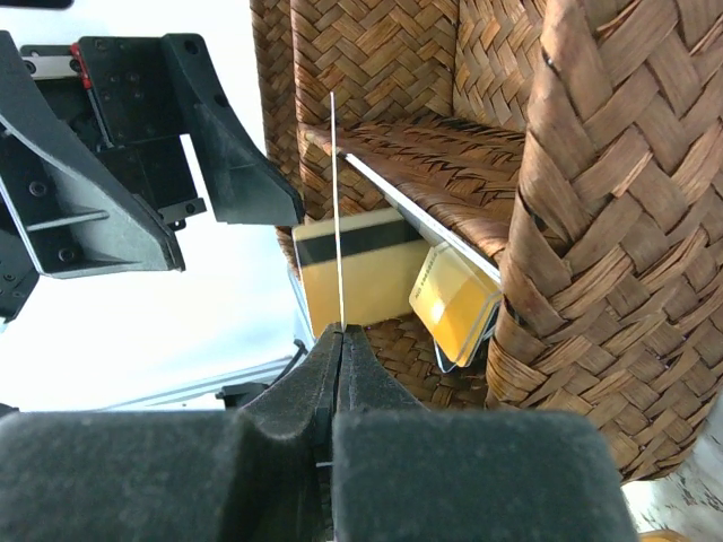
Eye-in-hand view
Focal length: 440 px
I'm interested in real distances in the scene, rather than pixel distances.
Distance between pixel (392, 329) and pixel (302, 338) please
~565 millimeters
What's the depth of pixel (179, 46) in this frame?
~228 millimeters
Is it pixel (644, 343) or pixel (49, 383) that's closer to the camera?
Pixel (644, 343)
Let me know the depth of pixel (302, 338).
~771 millimeters
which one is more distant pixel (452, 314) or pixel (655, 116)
Pixel (452, 314)
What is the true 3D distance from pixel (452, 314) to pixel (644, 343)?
~94 millimeters
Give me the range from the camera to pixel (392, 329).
~226 millimeters
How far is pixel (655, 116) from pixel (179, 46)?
~233 millimeters
